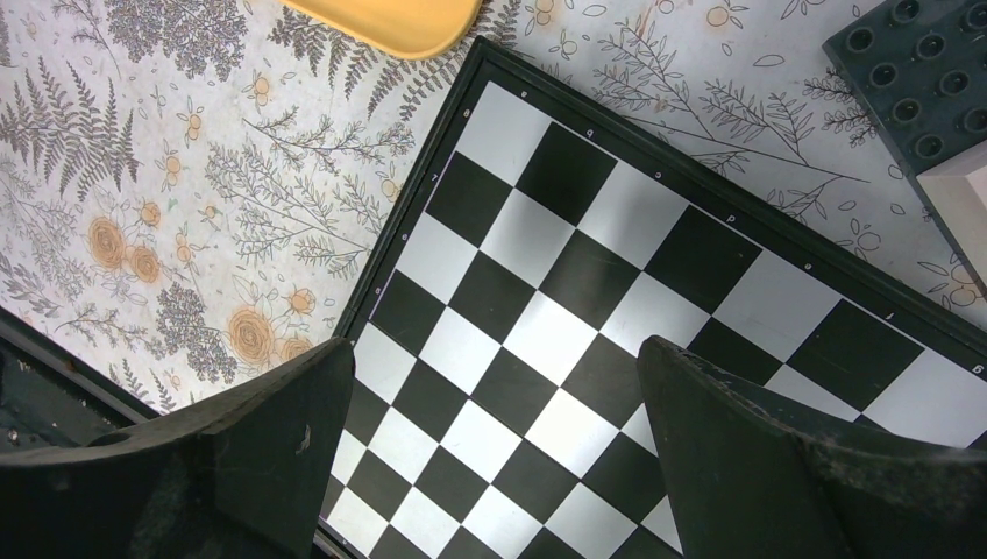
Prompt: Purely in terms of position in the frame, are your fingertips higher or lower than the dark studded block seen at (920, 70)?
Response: The fingertips are lower in the frame.

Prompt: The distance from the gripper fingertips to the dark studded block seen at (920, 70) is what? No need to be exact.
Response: I estimate 19 centimetres.

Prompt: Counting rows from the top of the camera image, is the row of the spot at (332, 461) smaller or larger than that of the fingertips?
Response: The row number is larger for the spot at (332, 461).

